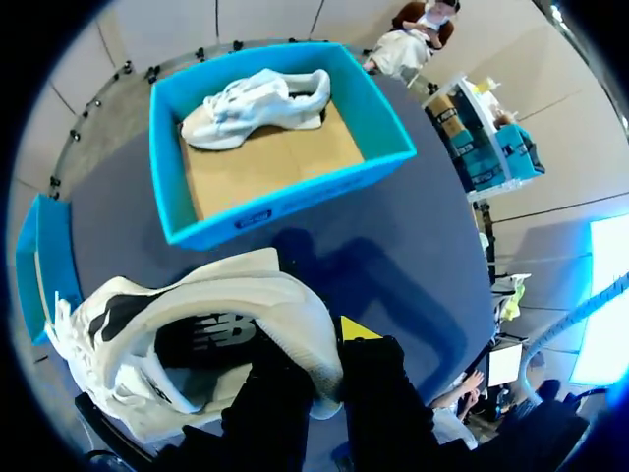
> For this image, determine the depth of the surface at column 440, row 188. Measure in m. Reply in plain English.
I'd estimate 0.484 meters.
> the depth at the surface at column 333, row 145, in m? Reply in plain English.
The camera is 0.398 meters from the surface at column 333, row 145.
> Depth to the surface at column 461, row 274, please. Measure in m. Reply in plain English.
Estimated at 0.482 meters.
> How far into the scene is the surface at column 461, row 176, counting from the camera, in m? Reply in plain English.
Depth: 1.192 meters.
> How far away from the viewer does the surface at column 295, row 87 sit, in m? Reply in plain English.
About 0.323 meters.
